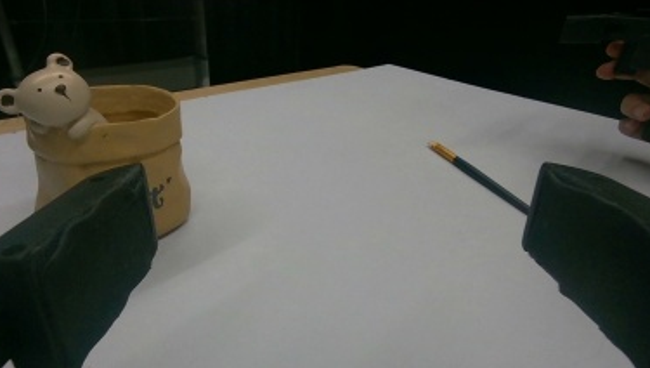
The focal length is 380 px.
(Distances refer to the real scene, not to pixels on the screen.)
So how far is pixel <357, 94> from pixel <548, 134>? About 9.8 inches
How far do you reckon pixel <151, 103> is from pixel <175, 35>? About 77.7 inches
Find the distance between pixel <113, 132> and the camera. About 7.0 inches
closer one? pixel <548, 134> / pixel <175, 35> Pixel <548, 134>
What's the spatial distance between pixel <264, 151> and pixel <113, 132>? About 6.8 inches
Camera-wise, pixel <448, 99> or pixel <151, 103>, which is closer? Pixel <151, 103>
